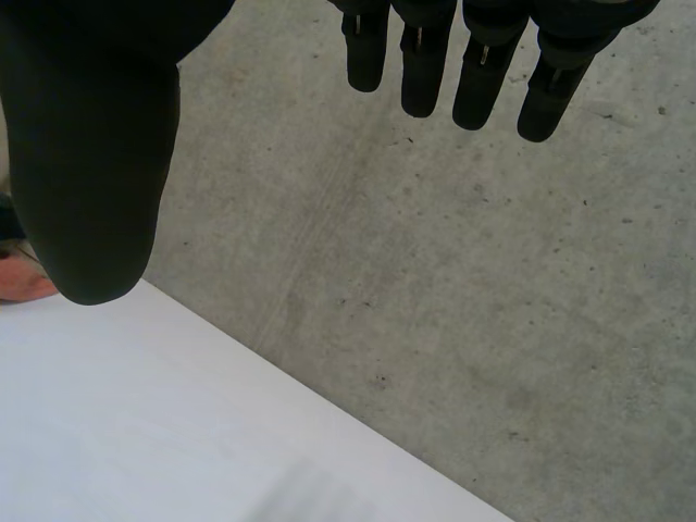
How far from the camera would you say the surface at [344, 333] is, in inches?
It's roughly 27.1 inches from the lens.
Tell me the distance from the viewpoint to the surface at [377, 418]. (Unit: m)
0.669 metres from the camera.
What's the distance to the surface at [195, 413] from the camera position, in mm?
Depth: 480 millimetres.
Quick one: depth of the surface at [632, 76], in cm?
57.7 centimetres.
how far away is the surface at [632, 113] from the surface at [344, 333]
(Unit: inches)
I'd say 20.3 inches.
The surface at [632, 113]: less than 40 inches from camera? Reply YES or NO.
YES
